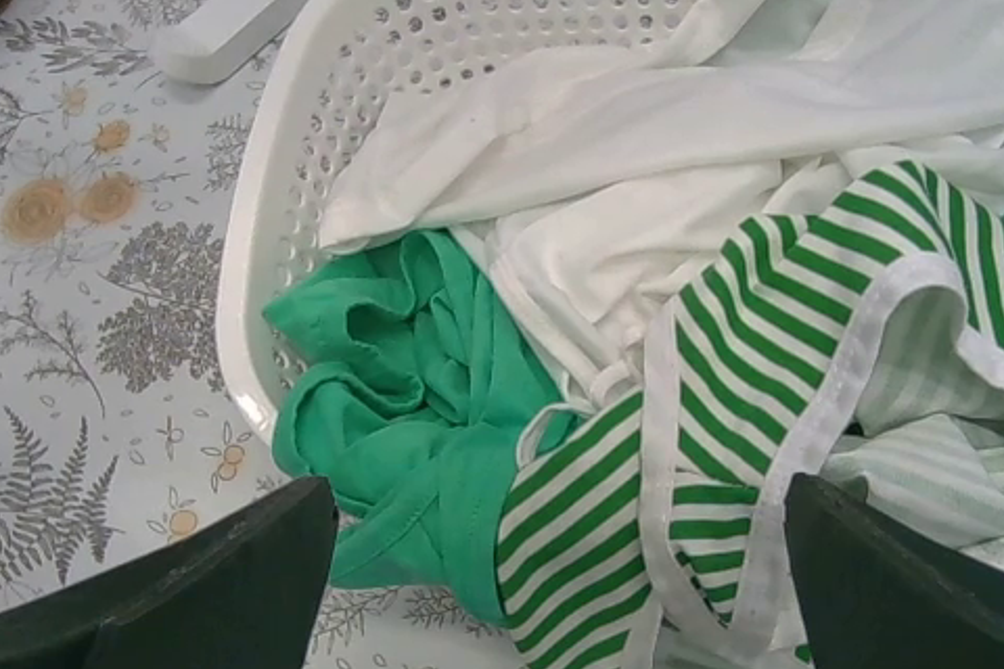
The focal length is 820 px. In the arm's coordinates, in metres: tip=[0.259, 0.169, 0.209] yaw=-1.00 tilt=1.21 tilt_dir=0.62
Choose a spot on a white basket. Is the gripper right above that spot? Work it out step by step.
White basket: at (293, 151)
Spot straight below the gripper: (608, 564)
Error right in the picture ≈ -0.125 m
Error up in the picture ≈ 0.166 m
Picture right, in the arm's axes = (cos(yaw), sin(yaw)) = (cos(-1.00), sin(-1.00)) = (0.540, -0.841)
Picture up, in the arm's axes = (-sin(yaw), cos(yaw)) = (0.841, 0.540)
Move = error right × picture right + error up × picture up = -0.125 × (0.540, -0.841) + 0.166 × (0.841, 0.540) = (0.072, 0.195) m
Target = tip + move = (0.259, 0.169) + (0.072, 0.195) = (0.331, 0.364) m
Distance to move = √(0.072² + 0.195²) = 0.208 m
Lined up (within 0.02 m)? 0.208 ≥ 0.02, so no
